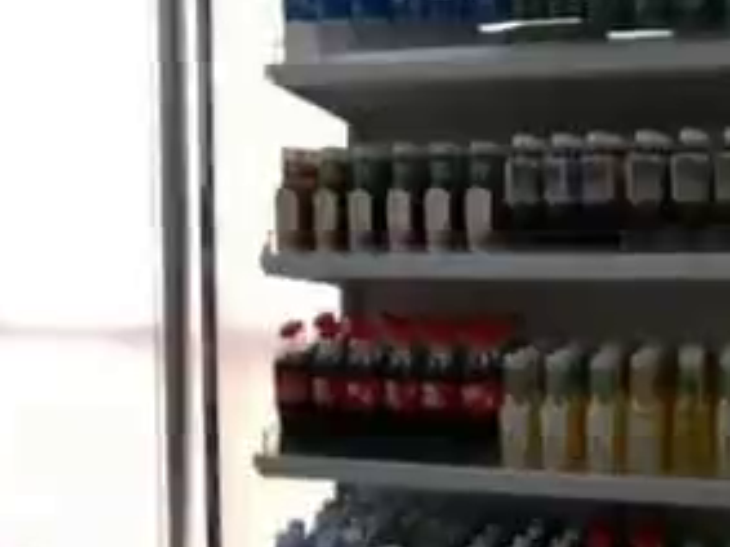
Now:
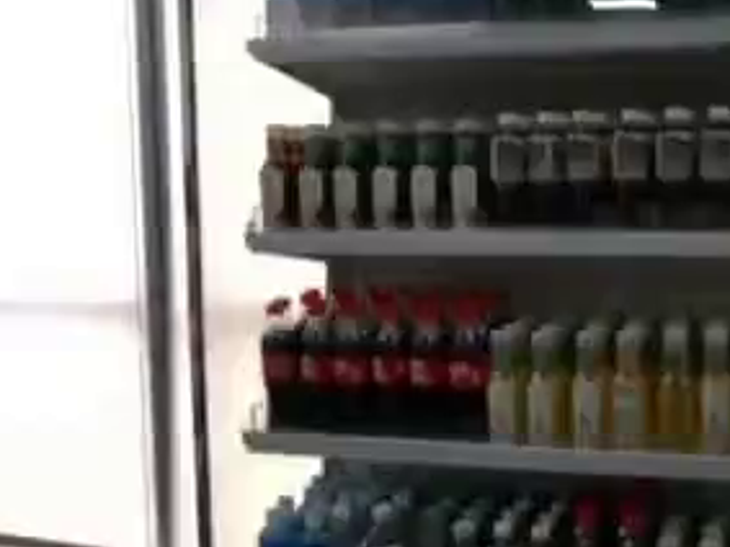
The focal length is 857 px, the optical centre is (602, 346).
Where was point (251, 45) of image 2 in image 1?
[269, 69]
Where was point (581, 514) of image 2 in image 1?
[594, 541]
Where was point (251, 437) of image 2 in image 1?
[262, 461]
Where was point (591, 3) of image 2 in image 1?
[607, 27]
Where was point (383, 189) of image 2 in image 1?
[397, 212]
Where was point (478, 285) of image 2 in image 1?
[492, 308]
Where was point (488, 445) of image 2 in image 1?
[501, 469]
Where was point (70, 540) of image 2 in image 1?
out of view
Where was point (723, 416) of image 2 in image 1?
out of view
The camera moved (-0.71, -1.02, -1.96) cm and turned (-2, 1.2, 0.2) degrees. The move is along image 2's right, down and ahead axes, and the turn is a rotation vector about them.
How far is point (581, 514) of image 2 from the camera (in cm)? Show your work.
Match in image 1: (594, 541)
Lens distortion: small
With the camera's turn undone = (594, 541) rotated by (2, -1.2, -0.2) degrees = (577, 510)
Parallax in x = 577 - 581 = -4 px, too small to triangulate
Depth by eye: about 145.4 cm
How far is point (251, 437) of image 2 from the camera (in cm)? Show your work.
Match in image 1: (262, 461)
Lens distortion: small
With the camera's turn undone = (262, 461) rotated by (2, -1.2, -0.2) degrees = (243, 433)
Parallax in x = 243 - 251 = -8 px, too small to triangulate
Depth by eye: about 155.1 cm
